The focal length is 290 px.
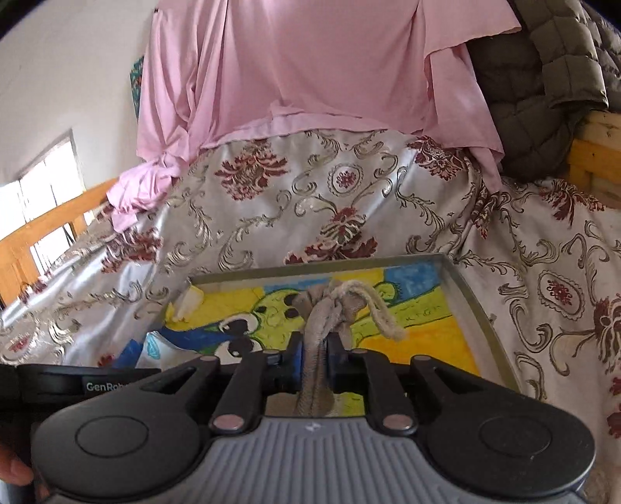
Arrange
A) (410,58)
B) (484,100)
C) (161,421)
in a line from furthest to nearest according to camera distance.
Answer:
(410,58) → (484,100) → (161,421)

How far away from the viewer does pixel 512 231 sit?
15.33 inches

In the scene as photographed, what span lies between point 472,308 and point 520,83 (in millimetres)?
525

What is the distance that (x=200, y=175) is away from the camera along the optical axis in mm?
585

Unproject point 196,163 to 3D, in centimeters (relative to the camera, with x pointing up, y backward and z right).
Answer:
(26.3, -63.7, -29.3)

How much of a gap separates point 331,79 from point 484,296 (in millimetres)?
749

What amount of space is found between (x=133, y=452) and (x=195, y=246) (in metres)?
0.44

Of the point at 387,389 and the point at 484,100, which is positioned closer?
the point at 387,389

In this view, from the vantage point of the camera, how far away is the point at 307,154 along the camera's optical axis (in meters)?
0.54

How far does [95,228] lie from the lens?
1.654 feet

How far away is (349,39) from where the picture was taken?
0.66 meters

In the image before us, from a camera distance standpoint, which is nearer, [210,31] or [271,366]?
[271,366]

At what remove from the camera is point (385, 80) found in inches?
27.75

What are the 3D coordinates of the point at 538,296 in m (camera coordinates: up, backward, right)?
(-0.032, -0.265, 0.265)

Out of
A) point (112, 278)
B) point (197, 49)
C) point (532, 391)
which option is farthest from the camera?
point (197, 49)

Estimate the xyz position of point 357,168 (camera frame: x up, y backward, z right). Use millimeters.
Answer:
(177, -484, 76)

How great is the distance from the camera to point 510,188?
46.3 cm

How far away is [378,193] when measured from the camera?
0.43 m

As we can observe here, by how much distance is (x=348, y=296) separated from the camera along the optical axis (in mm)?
152

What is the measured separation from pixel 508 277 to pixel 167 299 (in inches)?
18.92

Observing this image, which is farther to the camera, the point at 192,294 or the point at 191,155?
the point at 191,155

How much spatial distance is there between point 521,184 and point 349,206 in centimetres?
38.1

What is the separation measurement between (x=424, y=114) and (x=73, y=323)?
886 mm
